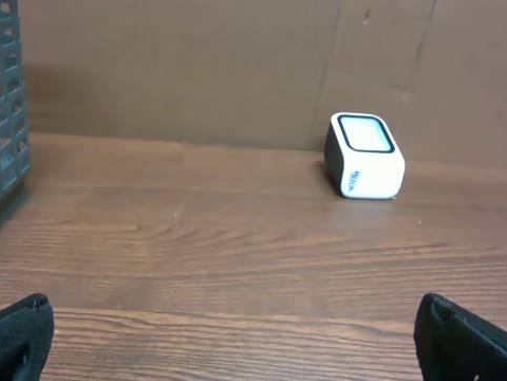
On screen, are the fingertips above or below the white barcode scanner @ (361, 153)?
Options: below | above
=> below
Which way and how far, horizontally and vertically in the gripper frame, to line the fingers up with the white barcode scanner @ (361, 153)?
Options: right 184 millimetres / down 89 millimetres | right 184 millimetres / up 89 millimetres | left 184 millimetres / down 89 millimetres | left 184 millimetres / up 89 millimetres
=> right 184 millimetres / down 89 millimetres
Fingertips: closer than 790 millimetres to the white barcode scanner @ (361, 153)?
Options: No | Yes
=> Yes
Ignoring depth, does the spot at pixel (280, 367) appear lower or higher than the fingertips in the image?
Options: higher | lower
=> lower
